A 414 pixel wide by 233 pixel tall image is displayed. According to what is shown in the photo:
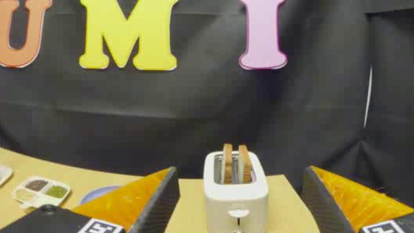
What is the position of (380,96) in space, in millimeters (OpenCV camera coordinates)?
(602, -47, 731)

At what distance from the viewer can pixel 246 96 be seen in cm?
84.1

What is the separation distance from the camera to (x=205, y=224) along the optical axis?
1.796 ft

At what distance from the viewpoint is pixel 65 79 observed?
779 mm

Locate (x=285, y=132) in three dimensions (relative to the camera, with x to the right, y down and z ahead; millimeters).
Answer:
(282, 73, 891)

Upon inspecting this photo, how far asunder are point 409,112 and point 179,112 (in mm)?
744

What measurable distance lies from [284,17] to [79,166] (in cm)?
98.7

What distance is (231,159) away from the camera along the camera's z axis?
0.51m

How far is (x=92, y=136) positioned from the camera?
0.84 metres

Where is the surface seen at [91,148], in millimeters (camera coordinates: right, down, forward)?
(-422, 155, 847)

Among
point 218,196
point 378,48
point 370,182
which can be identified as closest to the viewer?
point 218,196

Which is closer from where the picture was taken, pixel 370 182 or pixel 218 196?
pixel 218 196

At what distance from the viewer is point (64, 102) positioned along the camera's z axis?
2.623 feet

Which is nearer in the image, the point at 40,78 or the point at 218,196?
the point at 218,196

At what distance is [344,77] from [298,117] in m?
0.23

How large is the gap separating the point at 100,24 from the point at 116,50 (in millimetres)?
120

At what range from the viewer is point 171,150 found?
86.9 centimetres

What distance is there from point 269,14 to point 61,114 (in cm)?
85.4

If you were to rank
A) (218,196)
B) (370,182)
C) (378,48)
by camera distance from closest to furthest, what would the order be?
(218,196), (378,48), (370,182)

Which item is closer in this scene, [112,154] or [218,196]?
[218,196]

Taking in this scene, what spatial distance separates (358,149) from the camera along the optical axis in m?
0.86

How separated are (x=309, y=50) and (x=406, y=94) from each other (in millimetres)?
391

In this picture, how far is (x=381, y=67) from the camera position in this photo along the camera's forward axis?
714mm
